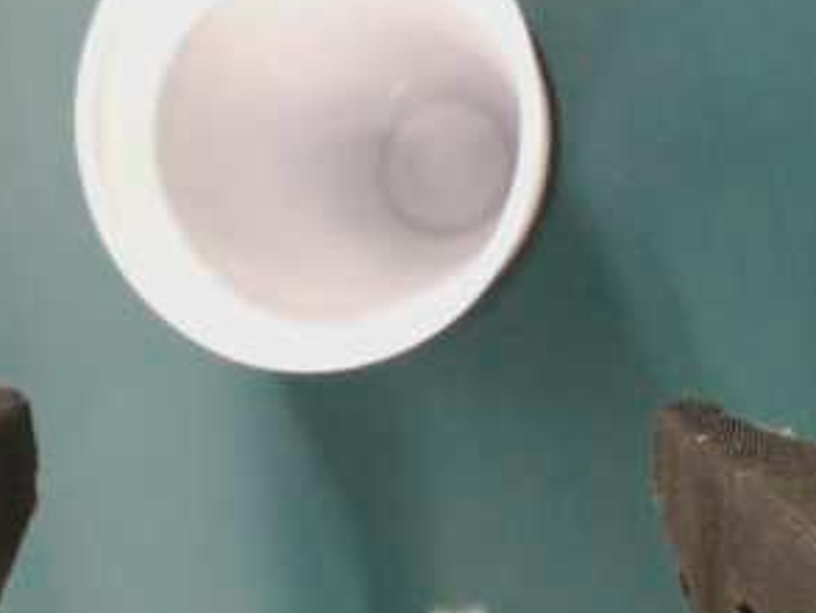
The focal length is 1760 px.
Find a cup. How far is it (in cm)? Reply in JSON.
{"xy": [316, 129], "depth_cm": 32.8}
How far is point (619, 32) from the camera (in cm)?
35.6
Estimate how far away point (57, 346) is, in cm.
36.5
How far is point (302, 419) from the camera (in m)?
0.362
